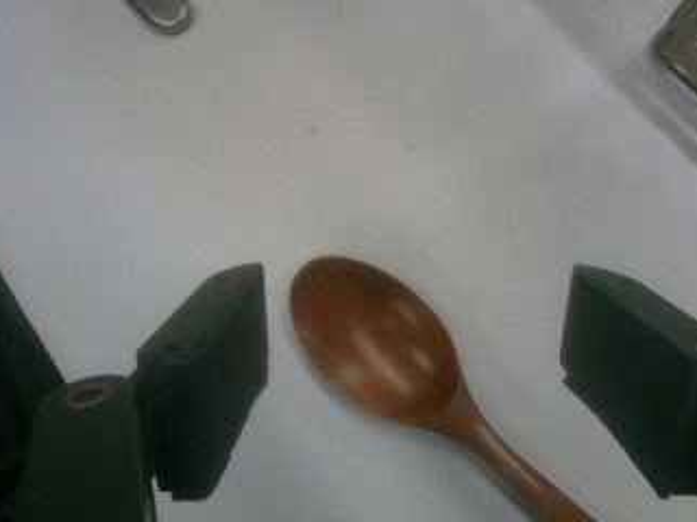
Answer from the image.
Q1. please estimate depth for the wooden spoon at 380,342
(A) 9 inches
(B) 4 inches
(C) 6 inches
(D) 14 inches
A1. C

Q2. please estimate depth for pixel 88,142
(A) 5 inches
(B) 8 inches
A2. B

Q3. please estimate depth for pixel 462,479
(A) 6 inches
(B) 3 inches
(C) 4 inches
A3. A

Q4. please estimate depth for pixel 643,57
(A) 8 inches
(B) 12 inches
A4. A

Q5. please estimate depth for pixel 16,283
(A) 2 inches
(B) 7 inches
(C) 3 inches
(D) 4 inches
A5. B

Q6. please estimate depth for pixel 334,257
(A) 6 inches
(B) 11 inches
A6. A

